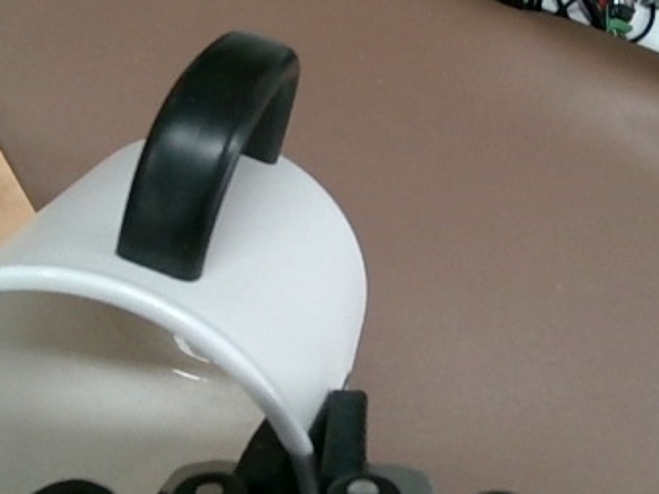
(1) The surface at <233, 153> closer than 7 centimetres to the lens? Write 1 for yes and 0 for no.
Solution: 0
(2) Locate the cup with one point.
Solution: <102, 381>
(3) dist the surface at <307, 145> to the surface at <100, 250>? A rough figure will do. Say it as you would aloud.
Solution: Forty centimetres.
